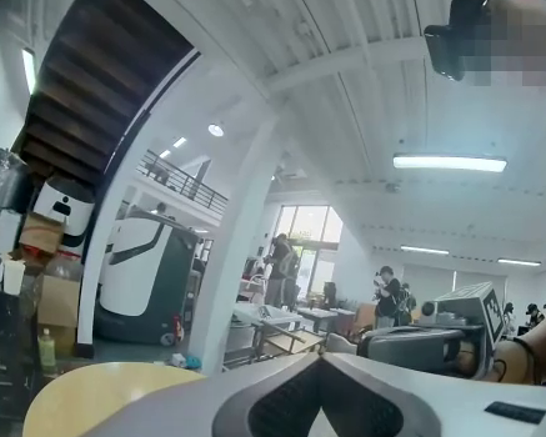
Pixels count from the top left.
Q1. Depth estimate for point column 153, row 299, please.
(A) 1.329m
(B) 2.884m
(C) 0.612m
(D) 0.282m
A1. A

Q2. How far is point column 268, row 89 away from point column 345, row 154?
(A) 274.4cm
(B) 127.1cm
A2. B

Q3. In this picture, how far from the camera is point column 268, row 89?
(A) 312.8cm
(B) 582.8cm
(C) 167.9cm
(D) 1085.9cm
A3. C

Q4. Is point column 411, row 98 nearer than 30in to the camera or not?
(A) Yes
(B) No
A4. B

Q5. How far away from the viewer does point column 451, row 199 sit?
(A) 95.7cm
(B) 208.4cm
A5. B

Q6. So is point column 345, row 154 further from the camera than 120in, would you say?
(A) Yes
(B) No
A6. B

